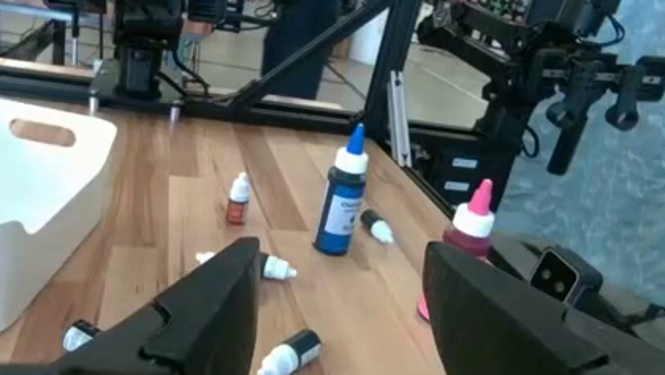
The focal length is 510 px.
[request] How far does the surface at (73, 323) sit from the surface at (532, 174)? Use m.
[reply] Around 3.41 meters.
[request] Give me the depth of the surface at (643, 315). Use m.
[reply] Around 2.85 meters.
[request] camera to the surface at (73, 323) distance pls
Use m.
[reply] Around 0.31 meters.
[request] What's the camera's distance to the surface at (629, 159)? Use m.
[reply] Around 2.85 meters.
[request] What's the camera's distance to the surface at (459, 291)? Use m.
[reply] Around 0.09 meters.
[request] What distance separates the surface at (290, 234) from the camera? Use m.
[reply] Around 0.51 meters.
